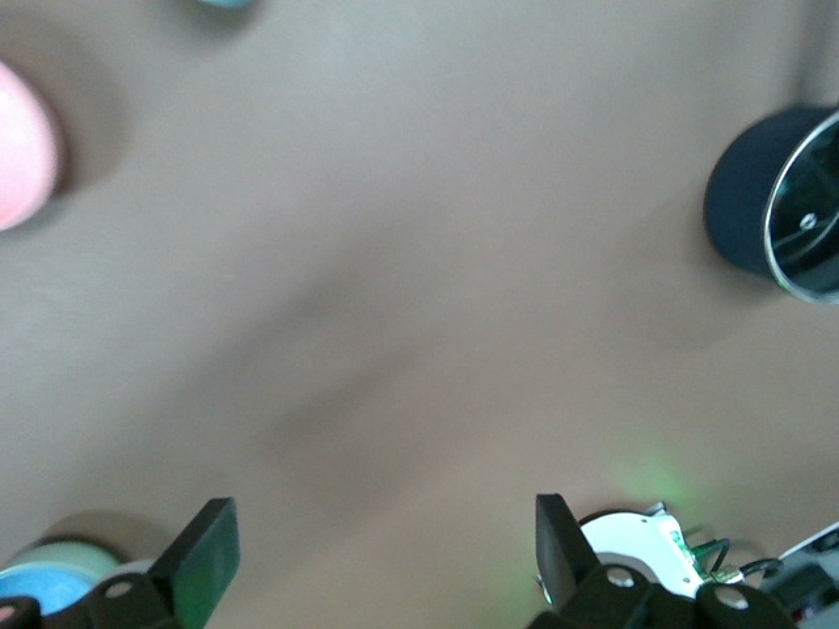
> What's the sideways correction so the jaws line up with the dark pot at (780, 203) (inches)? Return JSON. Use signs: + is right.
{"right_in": 12.2}
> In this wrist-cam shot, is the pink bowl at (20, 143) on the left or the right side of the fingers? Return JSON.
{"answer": "left"}
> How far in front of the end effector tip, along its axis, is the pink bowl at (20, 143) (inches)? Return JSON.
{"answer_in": 9.6}
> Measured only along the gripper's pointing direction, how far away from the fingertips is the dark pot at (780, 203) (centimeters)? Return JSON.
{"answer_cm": 26.4}
